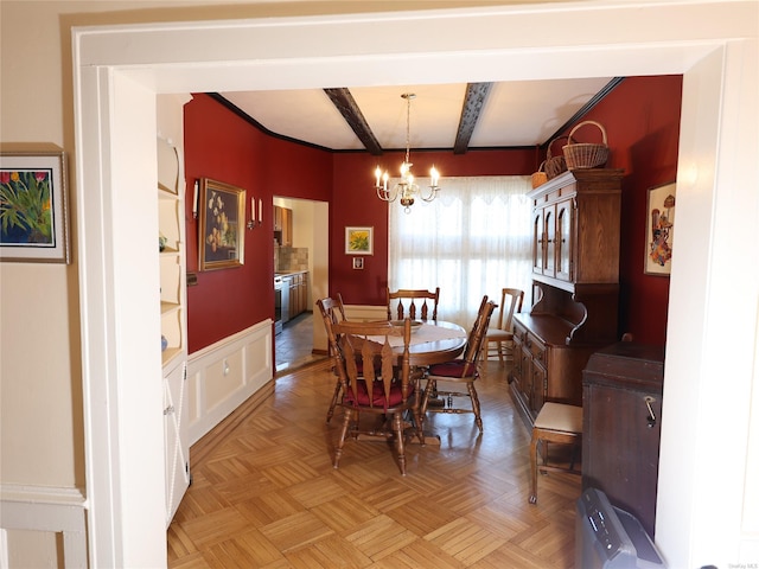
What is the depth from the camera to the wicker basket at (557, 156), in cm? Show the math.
Opposite edges: (556, 138), (555, 177)
Physical size across the line of sight ≈ 34.0 cm
Apparent size = √((556 - 555)² + (177 - 138)²) = 39 px
Focal length ≈ 440 px
Depth = focal length × physical size / apparent size = 440 × 34.0 / 39 = 383.6 cm
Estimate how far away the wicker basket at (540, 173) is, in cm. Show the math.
Opposite edges: (544, 160), (532, 188)
Physical size across the line of sight ≈ 29.2 cm
Apparent size = √((544 - 532)² + (188 - 160)²) = 30 px
Depth = focal length × physical size / apparent size = 440 × 29.2 / 30 = 428.3 cm
